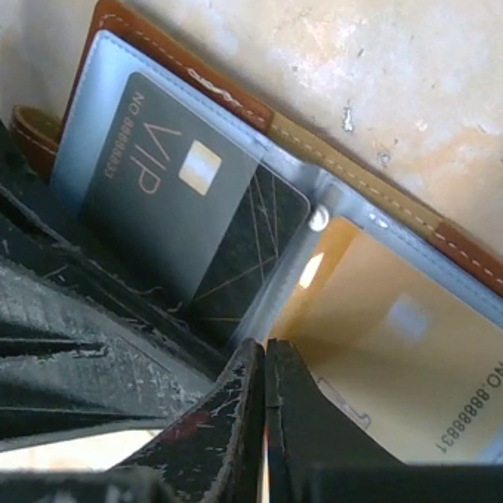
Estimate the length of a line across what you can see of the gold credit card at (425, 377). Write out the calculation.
True size ~ 5.3 cm
Edge pixels: (298, 286), (500, 430)
Apparent size = sqrt((500 - 298)**2 + (430 - 286)**2) = 248 px
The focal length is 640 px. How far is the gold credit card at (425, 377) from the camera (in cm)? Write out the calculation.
Distance = focal length * true size / apparent size = 640 * 5.3 / 248 = 13.7 cm
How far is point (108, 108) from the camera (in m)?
0.158
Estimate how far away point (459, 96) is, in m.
0.128
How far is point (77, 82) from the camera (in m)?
0.172
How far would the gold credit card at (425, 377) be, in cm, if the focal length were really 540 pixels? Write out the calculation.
Distance = focal length * true size / apparent size = 540 * 5.3 / 248 = 11.5 cm
